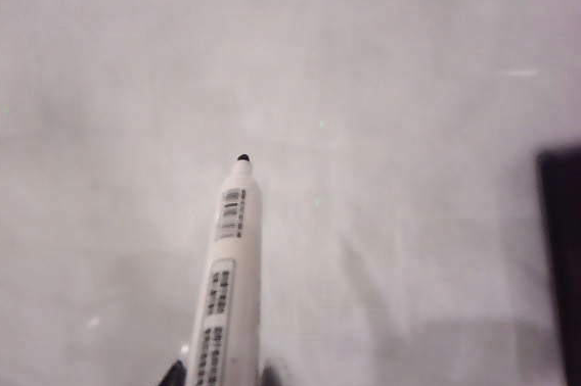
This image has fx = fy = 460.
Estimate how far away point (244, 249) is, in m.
0.12
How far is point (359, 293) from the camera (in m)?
0.29
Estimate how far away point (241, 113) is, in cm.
30.6
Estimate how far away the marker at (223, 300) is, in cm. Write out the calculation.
Real size ≈ 1.5 cm
Endpoints: (200, 299), (260, 304)
Apparent size = sqrt((260 - 200)^2 + (304 - 299)^2) = 60 px
Distance = focal length * real size / apparent size = 460 * 1.5 / 60 = 11.5 cm
